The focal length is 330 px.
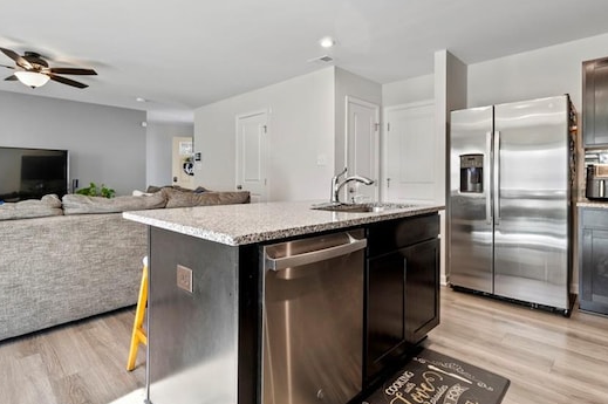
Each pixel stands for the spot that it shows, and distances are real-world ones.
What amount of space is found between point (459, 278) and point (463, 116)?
5.26 ft

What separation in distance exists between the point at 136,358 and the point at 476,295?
2.97 m

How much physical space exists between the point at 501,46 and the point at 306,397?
3.65 metres

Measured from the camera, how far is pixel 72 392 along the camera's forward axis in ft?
5.90

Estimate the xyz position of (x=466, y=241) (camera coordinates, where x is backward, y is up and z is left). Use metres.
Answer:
(-3.30, -0.38, -1.60)

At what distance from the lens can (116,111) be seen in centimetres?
655

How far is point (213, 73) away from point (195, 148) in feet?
8.42

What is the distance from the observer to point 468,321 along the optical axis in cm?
271

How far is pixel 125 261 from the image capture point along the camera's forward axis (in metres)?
2.74

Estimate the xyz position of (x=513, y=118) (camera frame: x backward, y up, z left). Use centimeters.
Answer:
(-295, 75, -188)

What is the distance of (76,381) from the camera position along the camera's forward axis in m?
1.89

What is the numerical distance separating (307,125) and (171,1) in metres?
2.14

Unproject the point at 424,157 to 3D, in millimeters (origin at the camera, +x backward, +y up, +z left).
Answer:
(-4326, 592, -1576)

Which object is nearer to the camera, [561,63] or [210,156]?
[561,63]

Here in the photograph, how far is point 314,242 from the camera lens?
1346mm

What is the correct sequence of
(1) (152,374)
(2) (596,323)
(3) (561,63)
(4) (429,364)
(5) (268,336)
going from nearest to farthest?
(5) (268,336) → (1) (152,374) → (4) (429,364) → (2) (596,323) → (3) (561,63)

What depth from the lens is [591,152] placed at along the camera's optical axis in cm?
318

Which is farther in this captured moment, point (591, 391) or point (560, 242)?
point (560, 242)

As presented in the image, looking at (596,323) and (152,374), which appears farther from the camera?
(596,323)

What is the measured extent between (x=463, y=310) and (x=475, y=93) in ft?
8.21

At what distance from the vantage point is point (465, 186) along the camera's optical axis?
328 cm

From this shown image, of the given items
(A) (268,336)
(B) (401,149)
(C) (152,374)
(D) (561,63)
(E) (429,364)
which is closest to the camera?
(A) (268,336)

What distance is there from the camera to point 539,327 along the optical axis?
103 inches
